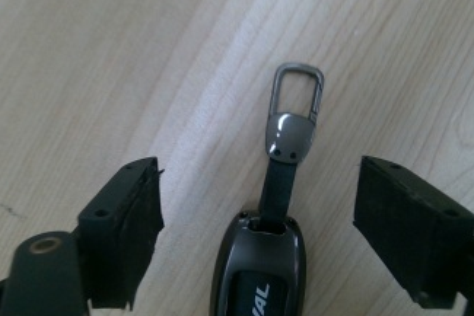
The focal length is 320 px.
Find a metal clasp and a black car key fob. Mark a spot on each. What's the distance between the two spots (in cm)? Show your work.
Metal clasp: at (289, 130), depth: about 13.6 cm
Black car key fob: at (260, 271), depth: about 13.3 cm
Gap in the image plane: about 6.1 cm
Depth gap = 13.6 - 13.3 = 0.3 cm
Straight-line distance = sqrt(gap in the image plane^2 + depth gap^2) = sqrt(6.1^2 + 0.3^2) = 6.1 cm
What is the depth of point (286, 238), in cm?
13.4
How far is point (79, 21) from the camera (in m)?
0.15
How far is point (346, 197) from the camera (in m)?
0.14
